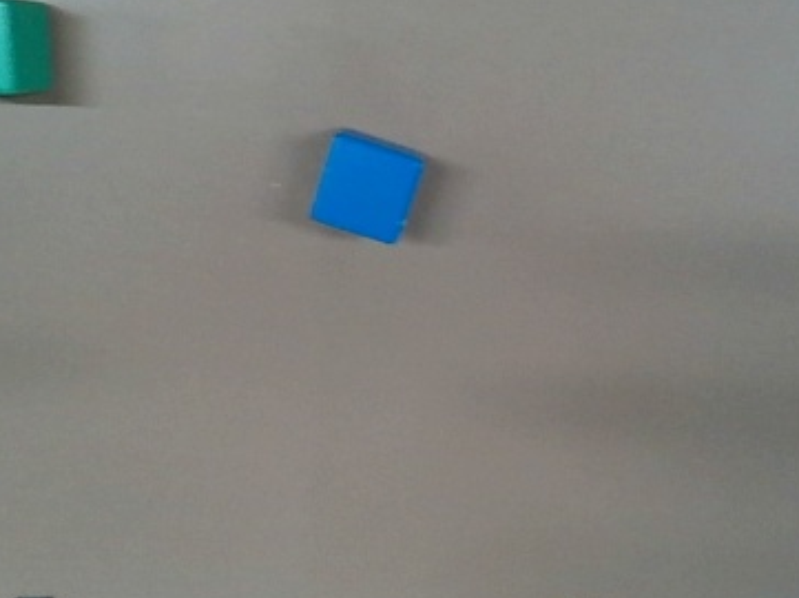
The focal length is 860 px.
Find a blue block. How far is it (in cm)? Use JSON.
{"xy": [366, 191], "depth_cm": 46.9}
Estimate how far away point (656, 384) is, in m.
0.536
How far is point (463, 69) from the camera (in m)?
0.489
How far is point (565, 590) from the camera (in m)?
0.581
